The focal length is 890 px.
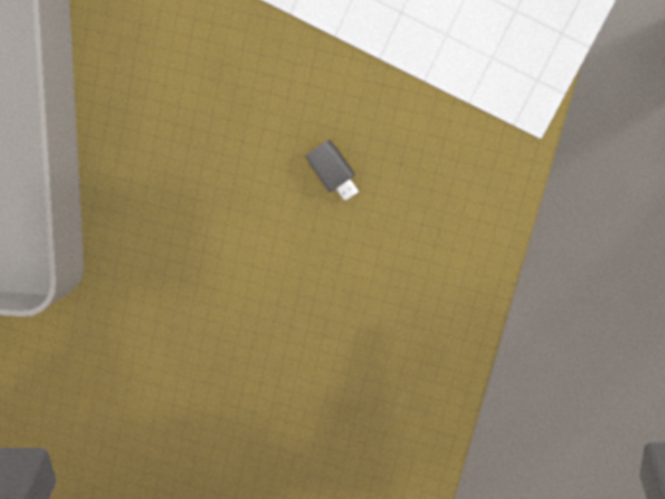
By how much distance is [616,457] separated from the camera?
126.6cm

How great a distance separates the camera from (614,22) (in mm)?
1120

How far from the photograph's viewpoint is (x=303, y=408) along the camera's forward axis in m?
0.46

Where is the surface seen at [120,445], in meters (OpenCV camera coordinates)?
(-0.113, 0.105, 0.486)

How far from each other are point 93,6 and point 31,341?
0.583 feet

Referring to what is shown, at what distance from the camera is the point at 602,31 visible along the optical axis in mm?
1125

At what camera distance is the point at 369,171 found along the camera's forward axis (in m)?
0.42

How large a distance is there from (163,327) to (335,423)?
0.333ft

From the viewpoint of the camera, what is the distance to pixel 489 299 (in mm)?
430

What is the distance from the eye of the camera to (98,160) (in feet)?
1.47

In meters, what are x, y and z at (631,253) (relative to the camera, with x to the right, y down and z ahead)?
(0.406, 0.005, 1.190)

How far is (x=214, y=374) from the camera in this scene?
0.47 m
